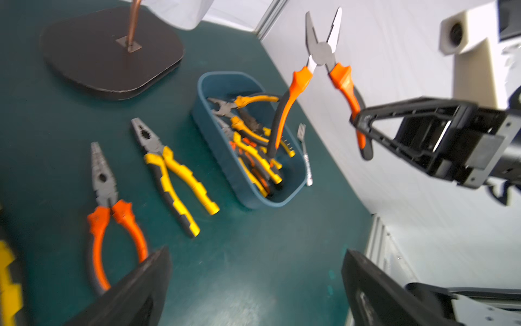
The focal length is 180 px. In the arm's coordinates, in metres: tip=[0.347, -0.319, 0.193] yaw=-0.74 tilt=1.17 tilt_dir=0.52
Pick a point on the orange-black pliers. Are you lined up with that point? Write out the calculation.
Orange-black pliers: pixel (321, 54)
Where the gripper would land if lowered straight down: (166, 277)
Offset right in the image ≈ 0.047 m
Offset up in the image ≈ 0.173 m
Image right, in the arm's axes = (cos(yaw), sin(yaw)) = (cos(-0.74), sin(-0.74)) = (0.738, -0.674)
Image up, in the arm's axes = (-sin(yaw), cos(yaw)) = (0.674, 0.738)
Move = offset right × image right + offset up × image up = 0.047 × (0.738, -0.674) + 0.173 × (0.674, 0.738) = (0.151, 0.096) m
Goal = tip + move = (0.347, -0.319) + (0.151, 0.096) = (0.498, -0.223) m
Length of the move = √(0.151² + 0.096²) = 0.179 m
Lined up (within 0.02 m)? 0.179 ≥ 0.02, so no
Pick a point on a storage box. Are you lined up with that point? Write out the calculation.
Storage box: pixel (214, 132)
Where the gripper would land if lowered straight down: (166, 277)
Offset right in the image ≈ 0.013 m
Offset up in the image ≈ 0.186 m
Image right, in the arm's axes = (cos(yaw), sin(yaw)) = (cos(-0.74), sin(-0.74)) = (0.738, -0.674)
Image up, in the arm's axes = (-sin(yaw), cos(yaw)) = (0.674, 0.738)
Move = offset right × image right + offset up × image up = 0.013 × (0.738, -0.674) + 0.186 × (0.674, 0.738) = (0.135, 0.129) m
Goal = tip + move = (0.347, -0.319) + (0.135, 0.129) = (0.482, -0.190) m
Length of the move = √(0.135² + 0.129²) = 0.187 m
Lined up (within 0.02 m)? 0.187 ≥ 0.02, so no
